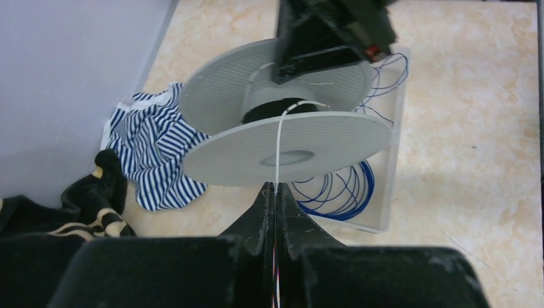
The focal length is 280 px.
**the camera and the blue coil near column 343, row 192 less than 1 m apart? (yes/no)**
Yes.

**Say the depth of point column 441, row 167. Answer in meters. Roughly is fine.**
0.42 m.

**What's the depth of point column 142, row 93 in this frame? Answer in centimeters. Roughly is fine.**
55 cm.

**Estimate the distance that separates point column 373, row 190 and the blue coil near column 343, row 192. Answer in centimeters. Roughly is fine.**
5 cm.

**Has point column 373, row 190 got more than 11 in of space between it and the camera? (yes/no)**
Yes.

